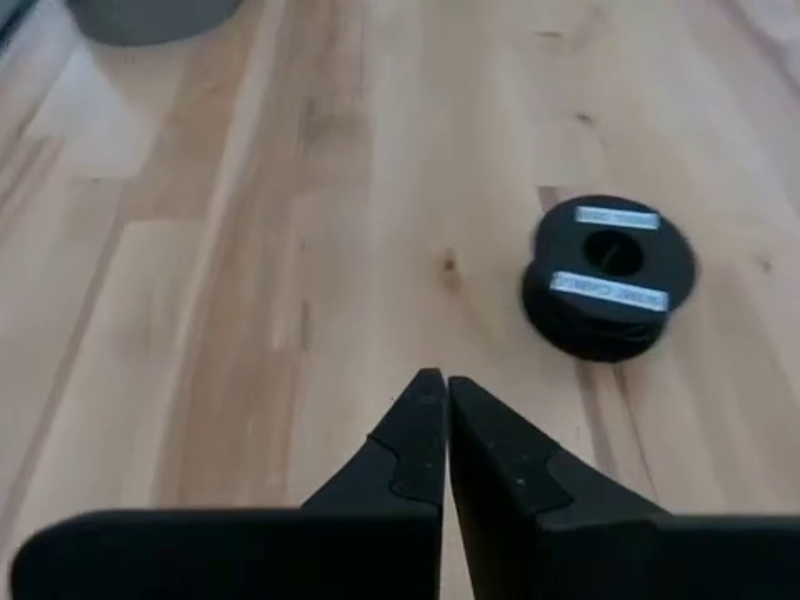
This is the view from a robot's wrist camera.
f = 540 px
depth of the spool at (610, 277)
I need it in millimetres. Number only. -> 213
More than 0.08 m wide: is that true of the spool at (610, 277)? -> No.
